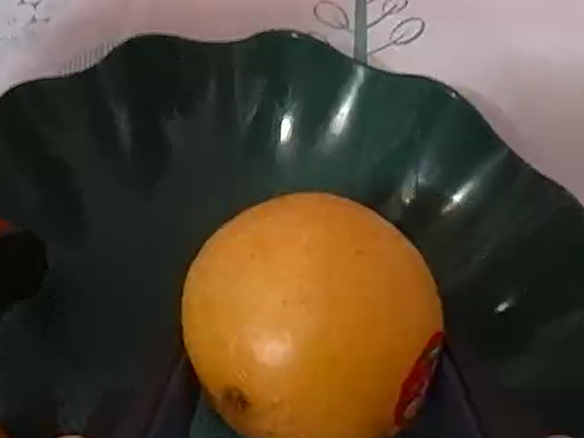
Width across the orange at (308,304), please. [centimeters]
roughly 5.0 cm

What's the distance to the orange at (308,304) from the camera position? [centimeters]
roughly 9.2 cm

